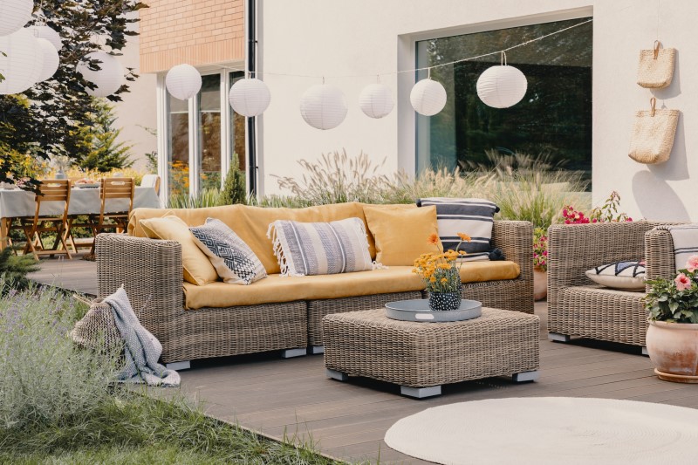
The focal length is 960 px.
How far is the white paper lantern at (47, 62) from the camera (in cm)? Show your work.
Edge pixels: (45, 38), (45, 80)
Real size ≈ 27.6 cm
Apparent size = 80 - 38 = 42 px
Depth = focal length * real size / apparent size = 960 * 27.6 / 42 = 630.9 cm
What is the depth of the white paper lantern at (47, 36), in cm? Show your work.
Edge pixels: (28, 28), (61, 49)
Real size ≈ 28.4 cm
Apparent size = sqrt((61 - 28)^2 + (49 - 28)^2) = 39 px
Depth = focal length * real size / apparent size = 960 * 28.4 / 39 = 699.1 cm
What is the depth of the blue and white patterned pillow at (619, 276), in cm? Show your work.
Edge pixels: (585, 274), (645, 274)
Real size ≈ 36.6 cm
Apparent size = 645 - 585 = 60 px
Depth = focal length * real size / apparent size = 960 * 36.6 / 60 = 585.6 cm
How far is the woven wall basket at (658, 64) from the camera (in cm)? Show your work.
Edge pixels: (656, 40), (656, 89)
Real size ≈ 37.7 cm
Apparent size = 89 - 40 = 49 px
Depth = focal length * real size / apparent size = 960 * 37.7 / 49 = 738.6 cm
